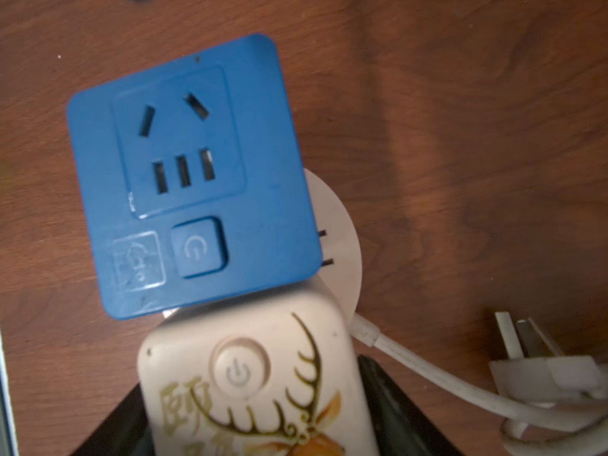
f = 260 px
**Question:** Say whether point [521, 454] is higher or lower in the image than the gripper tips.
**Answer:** lower

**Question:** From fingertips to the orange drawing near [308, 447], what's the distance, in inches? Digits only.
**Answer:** 1.5

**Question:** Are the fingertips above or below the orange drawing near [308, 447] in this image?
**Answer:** above

